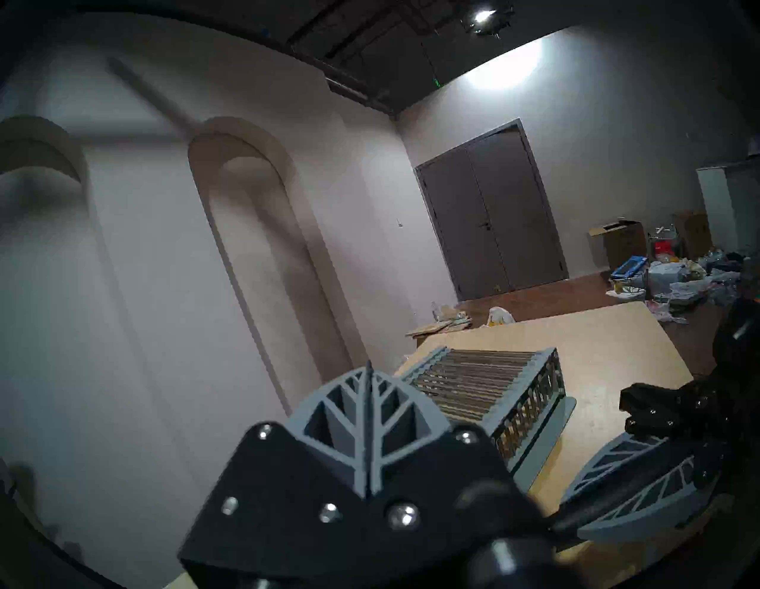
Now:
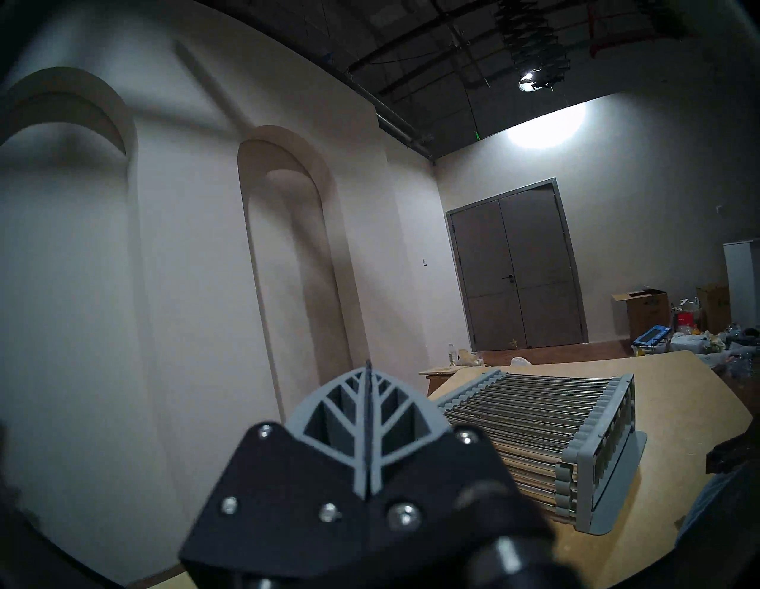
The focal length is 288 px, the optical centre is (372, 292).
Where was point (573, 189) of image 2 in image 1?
[538, 128]
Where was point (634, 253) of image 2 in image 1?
[606, 186]
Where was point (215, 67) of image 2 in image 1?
[151, 72]
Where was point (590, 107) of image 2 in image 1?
[547, 42]
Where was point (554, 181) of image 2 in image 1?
[518, 121]
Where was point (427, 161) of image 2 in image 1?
[388, 117]
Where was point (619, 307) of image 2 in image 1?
[596, 241]
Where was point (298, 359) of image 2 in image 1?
[288, 342]
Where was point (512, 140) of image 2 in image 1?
[473, 84]
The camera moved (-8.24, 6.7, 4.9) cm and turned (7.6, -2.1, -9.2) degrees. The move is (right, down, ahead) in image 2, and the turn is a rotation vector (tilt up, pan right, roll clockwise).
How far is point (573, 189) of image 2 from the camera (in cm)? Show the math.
In image 1: (538, 128)
Lens distortion: too large to triangulate
Depth by eye ≈ 333.6 cm
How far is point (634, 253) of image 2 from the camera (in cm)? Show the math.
In image 1: (606, 186)
Lens distortion: too large to triangulate
Depth by eye ≈ 296.0 cm
